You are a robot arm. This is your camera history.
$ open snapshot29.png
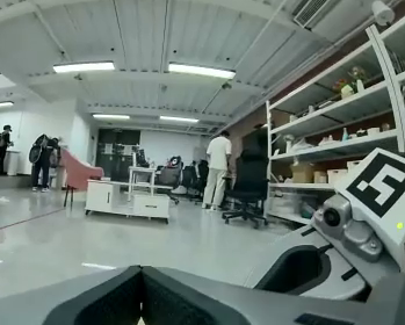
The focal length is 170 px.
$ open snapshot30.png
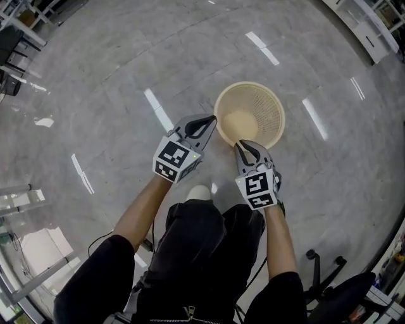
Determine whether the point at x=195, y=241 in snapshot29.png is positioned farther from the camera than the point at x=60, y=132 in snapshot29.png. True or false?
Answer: False.
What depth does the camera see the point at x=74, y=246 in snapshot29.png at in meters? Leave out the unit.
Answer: 0.82
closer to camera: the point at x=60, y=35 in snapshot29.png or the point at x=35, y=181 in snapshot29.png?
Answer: point at x=60, y=35 in snapshot29.png
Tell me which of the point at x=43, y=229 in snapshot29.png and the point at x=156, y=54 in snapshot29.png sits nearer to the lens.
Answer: point at x=43, y=229 in snapshot29.png
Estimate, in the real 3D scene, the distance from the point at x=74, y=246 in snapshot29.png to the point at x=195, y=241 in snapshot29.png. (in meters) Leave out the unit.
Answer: 0.97
